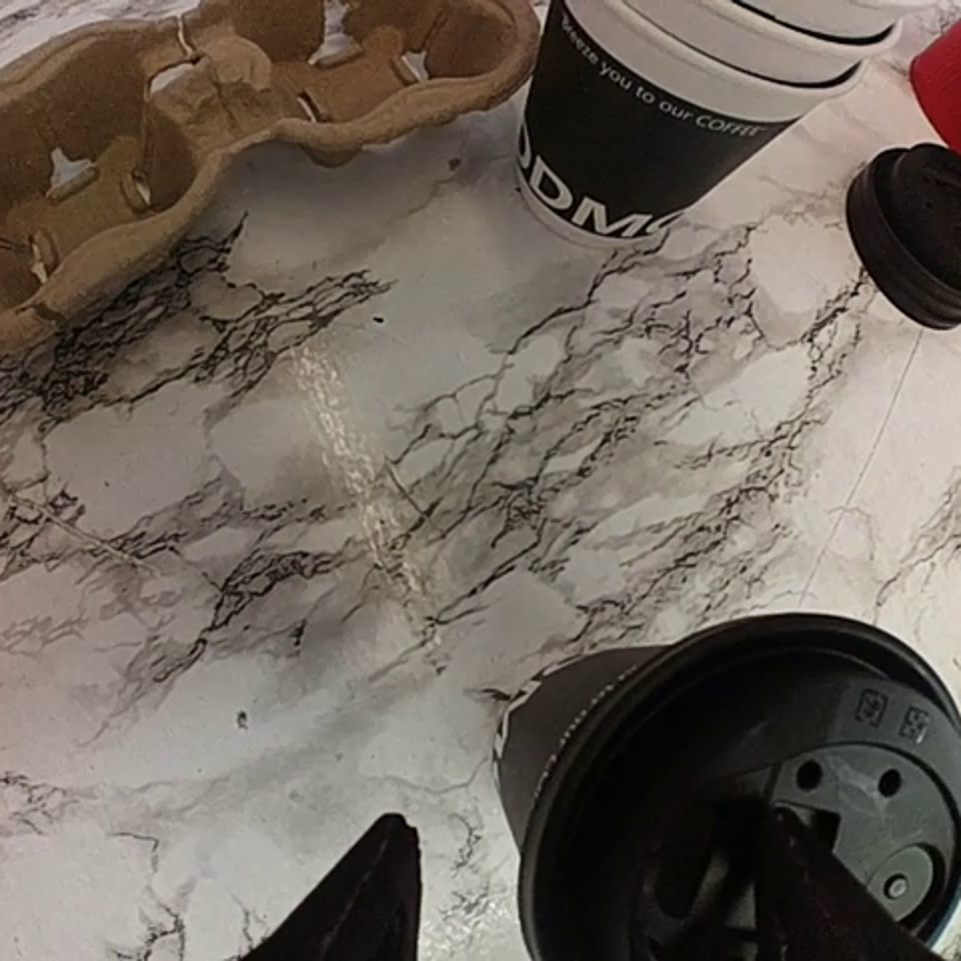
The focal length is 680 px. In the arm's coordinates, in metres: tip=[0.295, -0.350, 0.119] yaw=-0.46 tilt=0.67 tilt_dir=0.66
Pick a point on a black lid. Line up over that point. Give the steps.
Black lid: pixel (933, 241)
Where the gripper would land: (584, 845)
Error right in the picture ≈ 0.187 m
Error up in the picture ≈ 0.183 m
Picture right, in the arm's axes = (cos(yaw), sin(yaw)) = (cos(-0.46), sin(-0.46)) = (0.896, -0.444)
Picture up, in the arm's axes = (-sin(yaw), cos(yaw)) = (0.444, 0.896)
Move = error right * picture right + error up * picture up = 0.187 * (0.896, -0.444) + 0.183 * (0.444, 0.896) = (0.249, 0.081) m
New position = tip + move = (0.295, -0.350) + (0.249, 0.081) = (0.544, -0.269) m
Distance to move = sqrt(0.249^2 + 0.081^2) = 0.262 m
Lined up to begin with (within 0.02 m)? 0.262 >= 0.02, so no
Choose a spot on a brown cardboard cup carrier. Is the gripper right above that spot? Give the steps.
Brown cardboard cup carrier: pixel (35, 245)
Where the gripper would land: (584, 845)
Error right in the picture ≈ -0.159 m
Error up in the picture ≈ 0.151 m
Picture right, in the arm's axes = (cos(yaw), sin(yaw)) = (cos(-0.46), sin(-0.46)) = (0.896, -0.444)
Picture up, in the arm's axes = (-sin(yaw), cos(yaw)) = (0.444, 0.896)
Move = error right * picture right + error up * picture up = -0.159 * (0.896, -0.444) + 0.151 * (0.444, 0.896) = (-0.075, 0.206) m
New position = tip + move = (0.295, -0.350) + (-0.075, 0.206) = (0.220, -0.144) m
Distance to move = sqrt((-0.075)^2 + 0.206^2) = 0.219 m
Lined up (within 0.02 m)? 0.219 >= 0.02, so no
